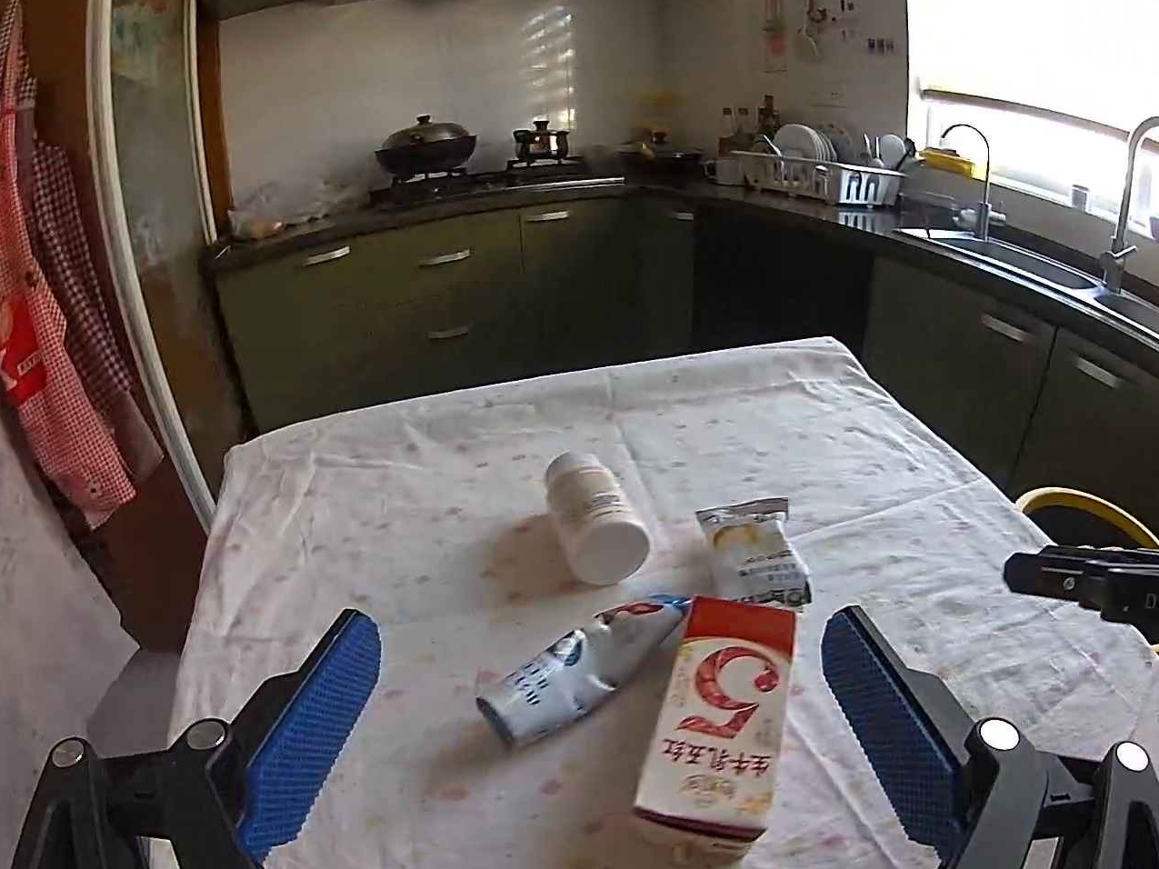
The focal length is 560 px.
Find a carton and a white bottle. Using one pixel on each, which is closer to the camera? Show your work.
Carton: at (707, 779), depth ≈ 18.2 cm
White bottle: at (601, 533), depth ≈ 29.4 cm
Compare the depths: 18.2 < 29.4
Answer: carton
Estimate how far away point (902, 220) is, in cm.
109.0
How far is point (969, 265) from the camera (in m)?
0.740
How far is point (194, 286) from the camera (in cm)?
105.6
